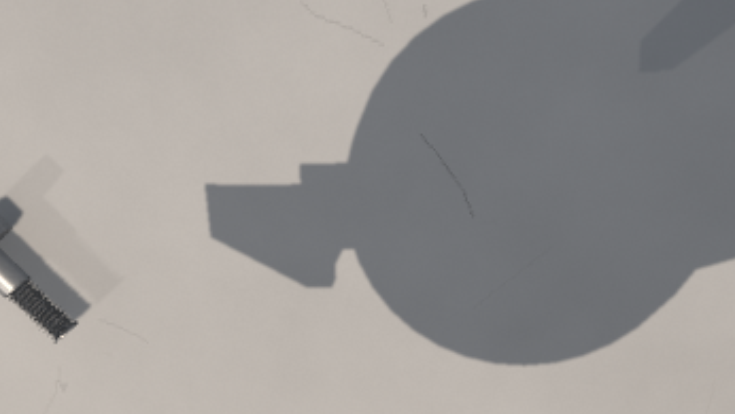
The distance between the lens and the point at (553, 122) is 20.8 cm.
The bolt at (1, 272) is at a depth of 21.8 cm.
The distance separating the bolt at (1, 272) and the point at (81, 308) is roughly 2.4 cm.
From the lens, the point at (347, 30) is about 20.6 cm away.
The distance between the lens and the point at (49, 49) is 21.4 cm.
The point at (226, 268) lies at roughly 22.6 cm from the camera.
